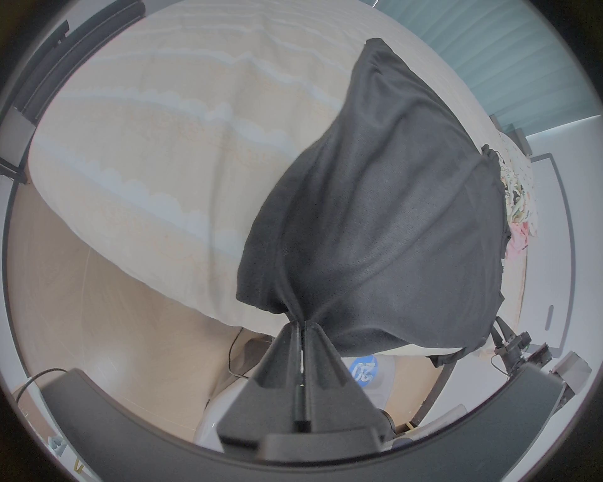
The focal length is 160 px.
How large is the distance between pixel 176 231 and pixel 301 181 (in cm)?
8.6

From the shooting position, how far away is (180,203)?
0.084m

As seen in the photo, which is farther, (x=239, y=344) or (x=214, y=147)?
(x=239, y=344)

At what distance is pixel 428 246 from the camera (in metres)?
0.145

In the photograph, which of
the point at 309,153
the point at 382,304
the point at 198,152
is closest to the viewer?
the point at 198,152

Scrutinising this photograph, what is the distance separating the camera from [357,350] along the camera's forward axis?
0.129 m

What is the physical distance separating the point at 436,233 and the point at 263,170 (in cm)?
17.9

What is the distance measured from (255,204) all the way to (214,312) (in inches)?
3.07

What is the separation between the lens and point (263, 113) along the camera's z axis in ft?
0.332

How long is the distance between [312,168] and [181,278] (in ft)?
0.375

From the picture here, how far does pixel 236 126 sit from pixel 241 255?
89 millimetres

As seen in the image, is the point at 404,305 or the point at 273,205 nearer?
the point at 273,205

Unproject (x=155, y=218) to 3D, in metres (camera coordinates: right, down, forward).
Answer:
(-0.090, -0.014, 0.079)

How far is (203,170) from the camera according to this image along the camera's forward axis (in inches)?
3.45

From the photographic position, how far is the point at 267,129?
101 millimetres

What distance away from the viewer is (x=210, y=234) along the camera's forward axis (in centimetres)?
8.9

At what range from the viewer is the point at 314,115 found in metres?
0.114

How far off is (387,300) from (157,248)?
7.18 inches

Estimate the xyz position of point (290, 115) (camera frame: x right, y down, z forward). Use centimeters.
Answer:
(-0.8, -9.8, 10.8)

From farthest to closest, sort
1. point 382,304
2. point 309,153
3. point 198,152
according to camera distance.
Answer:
point 382,304, point 309,153, point 198,152

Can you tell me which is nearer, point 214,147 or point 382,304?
point 214,147

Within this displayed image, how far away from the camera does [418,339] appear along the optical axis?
0.469ft

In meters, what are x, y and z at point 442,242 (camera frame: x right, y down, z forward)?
(0.154, 0.002, 0.144)
